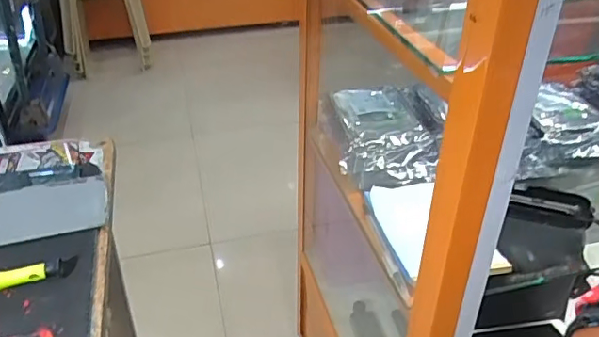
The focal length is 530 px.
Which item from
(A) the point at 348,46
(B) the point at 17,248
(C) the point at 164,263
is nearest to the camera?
(B) the point at 17,248

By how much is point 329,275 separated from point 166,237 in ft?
3.070

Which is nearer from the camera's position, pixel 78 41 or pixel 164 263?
pixel 164 263

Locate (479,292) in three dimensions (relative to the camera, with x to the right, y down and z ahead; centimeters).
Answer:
(15.9, 10.9, 47.6)

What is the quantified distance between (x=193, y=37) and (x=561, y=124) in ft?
7.054

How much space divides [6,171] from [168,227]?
1264 mm

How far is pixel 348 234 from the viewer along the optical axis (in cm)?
94.4

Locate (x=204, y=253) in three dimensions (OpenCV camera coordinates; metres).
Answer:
(-0.253, 0.227, 1.426)

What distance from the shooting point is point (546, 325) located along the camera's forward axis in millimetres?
851

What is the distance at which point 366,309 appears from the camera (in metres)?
0.870

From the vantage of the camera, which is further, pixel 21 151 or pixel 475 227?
pixel 21 151

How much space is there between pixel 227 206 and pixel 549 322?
3.886 ft

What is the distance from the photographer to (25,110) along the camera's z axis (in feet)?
5.304

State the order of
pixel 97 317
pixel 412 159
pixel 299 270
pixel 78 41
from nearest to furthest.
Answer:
pixel 97 317, pixel 412 159, pixel 299 270, pixel 78 41

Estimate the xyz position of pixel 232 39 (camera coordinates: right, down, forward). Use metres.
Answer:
(-0.355, -0.682, 2.753)

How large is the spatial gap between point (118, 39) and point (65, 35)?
0.212 metres

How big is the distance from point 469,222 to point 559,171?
41.6cm

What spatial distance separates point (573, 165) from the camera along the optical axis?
30.65 inches

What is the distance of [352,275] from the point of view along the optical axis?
36.97 inches

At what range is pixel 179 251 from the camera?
4.634 ft

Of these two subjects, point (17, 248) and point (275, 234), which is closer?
point (17, 248)

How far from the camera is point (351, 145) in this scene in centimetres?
69.4

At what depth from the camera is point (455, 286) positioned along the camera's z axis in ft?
1.559
